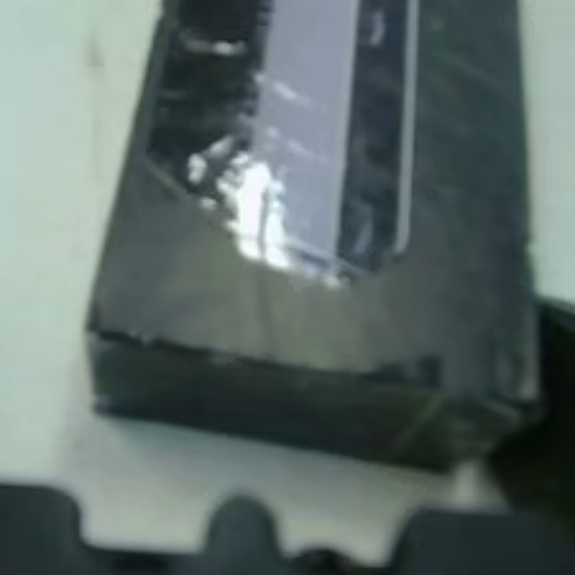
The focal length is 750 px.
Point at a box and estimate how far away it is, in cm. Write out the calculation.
Location: (315, 277)
Edges: (142, 96), (525, 163)
Size in the image = sqrt((525 - 142)^2 + (163 - 96)^2) = 389 px
True size: about 5.6 cm
Depth = focal length * true size / size in the image = 750 * 5.6 / 389 = 10.8 cm
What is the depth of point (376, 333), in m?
0.096
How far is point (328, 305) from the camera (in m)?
0.097
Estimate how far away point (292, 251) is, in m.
0.100
